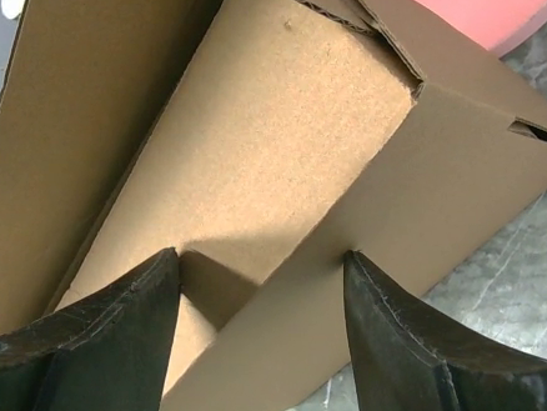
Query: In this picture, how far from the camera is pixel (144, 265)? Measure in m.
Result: 0.128 m
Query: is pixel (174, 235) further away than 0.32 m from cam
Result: no
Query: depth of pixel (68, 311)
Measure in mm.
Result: 96 mm
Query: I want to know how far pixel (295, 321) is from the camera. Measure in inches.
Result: 7.0 in
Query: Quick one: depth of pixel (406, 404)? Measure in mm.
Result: 74 mm
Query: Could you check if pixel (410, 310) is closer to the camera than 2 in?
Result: no
